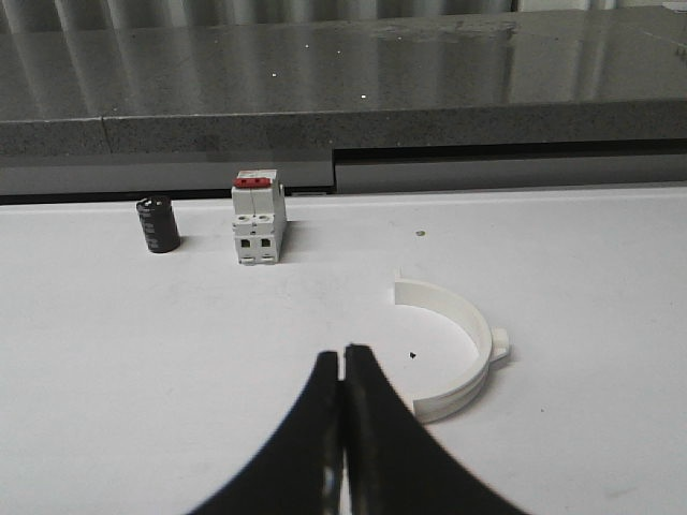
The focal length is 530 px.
Find the depth of the surface at (682, 470). (in inches)
=> Approx. 11.1 inches
does the camera sit more than 39 inches from the surface at (657, 211)
=> No
Which sits further from the lens, the surface at (556, 171) or the surface at (656, 276)?
=> The surface at (556, 171)
For the surface at (354, 400) and the surface at (624, 114), which is farther from the camera?
=> The surface at (624, 114)
